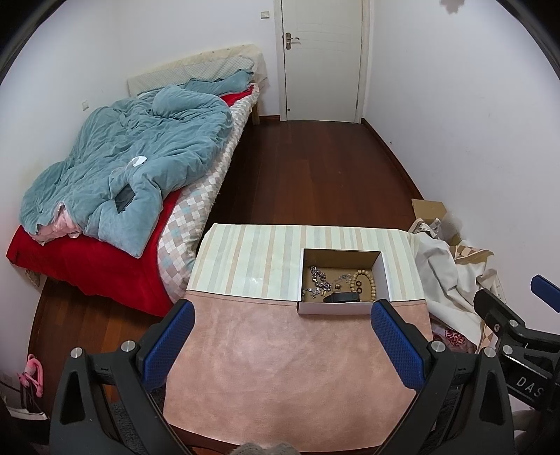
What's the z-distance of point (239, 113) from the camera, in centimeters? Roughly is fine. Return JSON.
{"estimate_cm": 121}
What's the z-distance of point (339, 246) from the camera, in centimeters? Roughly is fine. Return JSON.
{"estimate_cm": 53}
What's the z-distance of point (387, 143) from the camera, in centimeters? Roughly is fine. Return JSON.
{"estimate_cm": 164}
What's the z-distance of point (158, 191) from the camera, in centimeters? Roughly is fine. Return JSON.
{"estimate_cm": 53}
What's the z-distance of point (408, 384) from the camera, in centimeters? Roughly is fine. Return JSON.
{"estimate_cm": 6}
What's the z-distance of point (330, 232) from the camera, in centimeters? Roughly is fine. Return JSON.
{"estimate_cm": 56}
